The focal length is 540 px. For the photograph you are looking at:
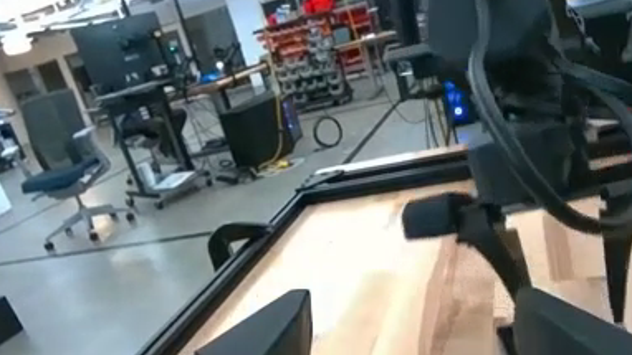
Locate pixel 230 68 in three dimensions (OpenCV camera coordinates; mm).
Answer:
(-736, -957, 4911)

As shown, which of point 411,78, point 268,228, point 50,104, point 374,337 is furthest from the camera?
point 50,104

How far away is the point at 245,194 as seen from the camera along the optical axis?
4.157 metres

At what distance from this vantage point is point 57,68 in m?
5.373

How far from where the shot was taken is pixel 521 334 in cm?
9.6

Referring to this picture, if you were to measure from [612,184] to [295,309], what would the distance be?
258 mm

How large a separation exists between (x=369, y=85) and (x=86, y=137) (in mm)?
2565

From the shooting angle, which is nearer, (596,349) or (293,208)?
(596,349)

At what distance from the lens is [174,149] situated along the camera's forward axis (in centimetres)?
442.8

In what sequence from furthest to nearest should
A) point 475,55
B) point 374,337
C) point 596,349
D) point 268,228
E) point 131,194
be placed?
1. point 131,194
2. point 268,228
3. point 374,337
4. point 475,55
5. point 596,349

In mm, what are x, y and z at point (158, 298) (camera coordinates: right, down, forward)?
(-806, 626, 2810)

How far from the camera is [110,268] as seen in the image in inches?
137.46

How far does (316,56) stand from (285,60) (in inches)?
11.31

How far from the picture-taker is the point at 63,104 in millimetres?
3929

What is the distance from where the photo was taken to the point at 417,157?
0.762 metres

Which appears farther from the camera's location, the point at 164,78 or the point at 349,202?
the point at 164,78

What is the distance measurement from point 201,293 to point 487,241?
31.9cm

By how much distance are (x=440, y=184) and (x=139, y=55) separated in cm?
372.7

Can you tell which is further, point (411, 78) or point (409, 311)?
point (411, 78)

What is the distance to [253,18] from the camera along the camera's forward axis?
522.4cm

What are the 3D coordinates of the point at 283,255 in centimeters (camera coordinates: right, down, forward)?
(-3.6, 9.1, 62.2)

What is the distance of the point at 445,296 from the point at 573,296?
0.100 meters

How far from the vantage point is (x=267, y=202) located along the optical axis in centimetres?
381.1
